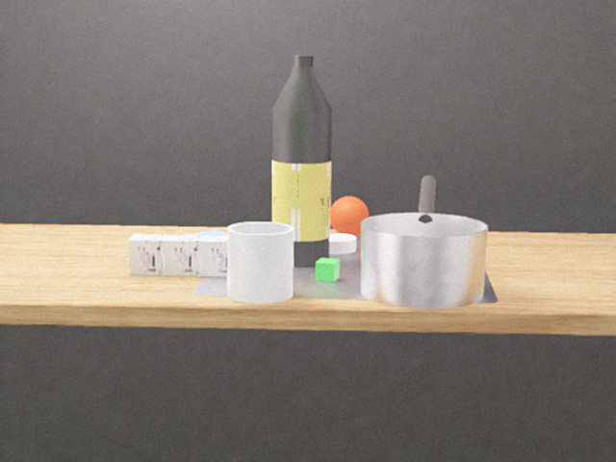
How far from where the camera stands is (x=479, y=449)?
7.352 feet

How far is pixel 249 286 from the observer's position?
1.386m

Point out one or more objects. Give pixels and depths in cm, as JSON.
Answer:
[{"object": "ball", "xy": [347, 216], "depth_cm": 178.6}, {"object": "block", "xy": [327, 269], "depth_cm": 150.4}]

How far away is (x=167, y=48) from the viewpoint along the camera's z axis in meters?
2.094

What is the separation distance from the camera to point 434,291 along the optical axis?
4.482 ft

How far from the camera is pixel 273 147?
158.6cm

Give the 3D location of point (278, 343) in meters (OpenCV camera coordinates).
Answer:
(-0.061, 0.232, 2.207)

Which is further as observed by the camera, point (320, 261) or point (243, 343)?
point (243, 343)

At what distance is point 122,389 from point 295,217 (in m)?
0.835

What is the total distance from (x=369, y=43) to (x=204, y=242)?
0.731 metres

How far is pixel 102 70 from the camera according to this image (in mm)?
2106

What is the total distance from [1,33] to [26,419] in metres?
0.802

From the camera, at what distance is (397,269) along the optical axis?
1371 millimetres

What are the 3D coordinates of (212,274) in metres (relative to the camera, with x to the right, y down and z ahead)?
(-0.137, 0.063, 1.527)

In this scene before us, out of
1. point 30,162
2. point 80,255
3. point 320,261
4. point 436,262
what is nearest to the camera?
point 436,262

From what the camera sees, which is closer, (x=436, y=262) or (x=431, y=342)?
(x=436, y=262)

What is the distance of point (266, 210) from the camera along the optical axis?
2152mm

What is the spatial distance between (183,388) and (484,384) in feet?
2.057
